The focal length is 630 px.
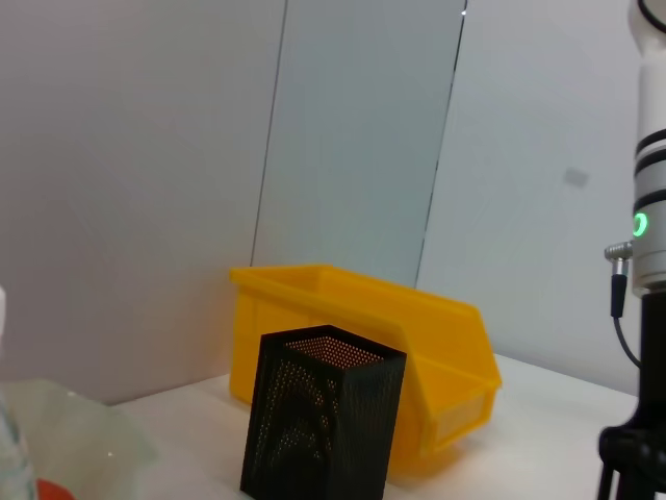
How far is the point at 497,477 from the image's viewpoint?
0.523 metres

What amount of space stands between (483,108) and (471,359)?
1.594 feet

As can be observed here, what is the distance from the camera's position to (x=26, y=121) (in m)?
0.432

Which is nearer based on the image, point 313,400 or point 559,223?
point 313,400

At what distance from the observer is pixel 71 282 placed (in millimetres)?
485

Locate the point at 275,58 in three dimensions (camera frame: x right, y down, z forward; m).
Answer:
(-0.049, -0.189, 0.619)

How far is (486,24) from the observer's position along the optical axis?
931 millimetres

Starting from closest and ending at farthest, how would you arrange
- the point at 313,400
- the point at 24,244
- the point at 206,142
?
the point at 313,400 < the point at 24,244 < the point at 206,142

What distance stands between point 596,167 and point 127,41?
0.647m

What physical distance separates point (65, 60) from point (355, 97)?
37.7 cm

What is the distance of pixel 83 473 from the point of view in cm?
37.2

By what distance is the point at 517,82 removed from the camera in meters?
0.913

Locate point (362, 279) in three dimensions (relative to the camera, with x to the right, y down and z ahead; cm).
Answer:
(3.8, 2.8, 65.0)

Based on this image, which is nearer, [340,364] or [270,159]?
[340,364]

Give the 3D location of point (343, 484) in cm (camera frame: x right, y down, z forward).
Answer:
(1.1, 14.7, 40.4)

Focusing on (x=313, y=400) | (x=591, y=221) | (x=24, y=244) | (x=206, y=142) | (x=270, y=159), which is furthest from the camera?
(x=591, y=221)

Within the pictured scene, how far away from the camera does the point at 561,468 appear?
561mm

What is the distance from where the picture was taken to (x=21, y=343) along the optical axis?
0.463 m

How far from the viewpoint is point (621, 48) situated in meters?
0.846

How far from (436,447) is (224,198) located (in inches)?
11.55

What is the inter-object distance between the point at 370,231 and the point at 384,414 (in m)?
0.447

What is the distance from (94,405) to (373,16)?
0.542 m

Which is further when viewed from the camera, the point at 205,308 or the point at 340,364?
the point at 205,308
